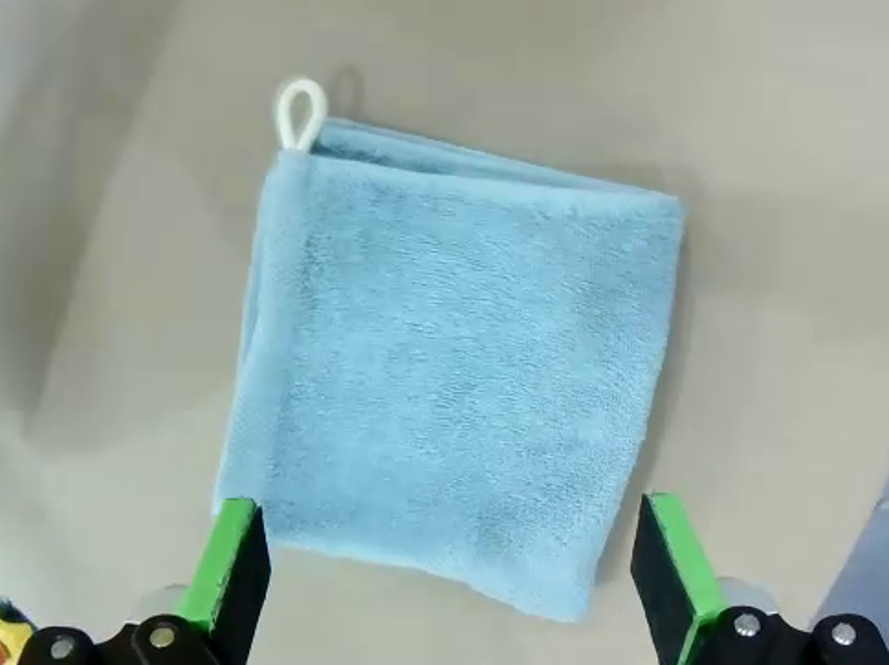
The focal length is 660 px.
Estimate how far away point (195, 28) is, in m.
0.32
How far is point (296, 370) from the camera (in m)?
0.29
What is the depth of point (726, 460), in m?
0.24
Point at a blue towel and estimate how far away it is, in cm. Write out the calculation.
Location: (457, 308)
Opposite edges: (396, 563), (490, 156)
Size in the image = sqrt((490 - 396)^2 + (563 - 156)^2) = 418 px
Physical size: about 17.8 cm
Distance = focal length * physical size / size in the image = 660 * 17.8 / 418 = 28.1 cm
